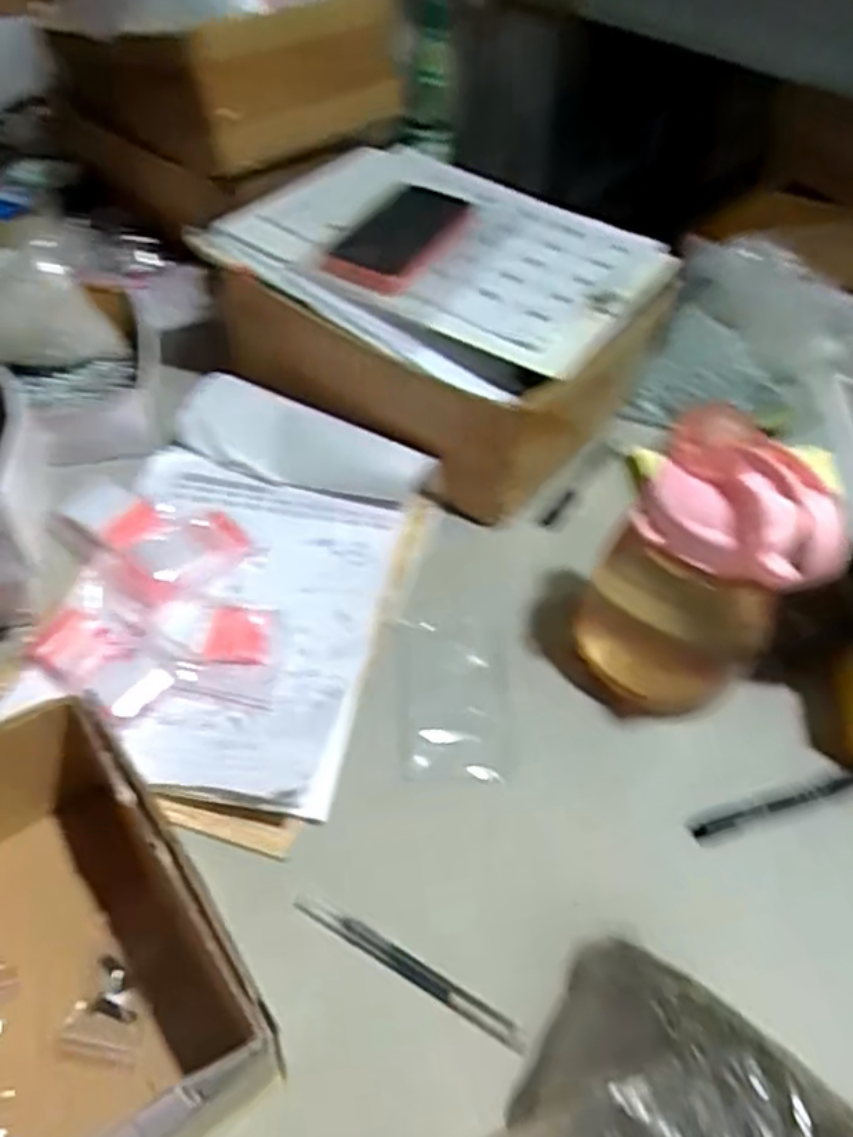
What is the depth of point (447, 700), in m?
0.565
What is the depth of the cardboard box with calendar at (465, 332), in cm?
72.6
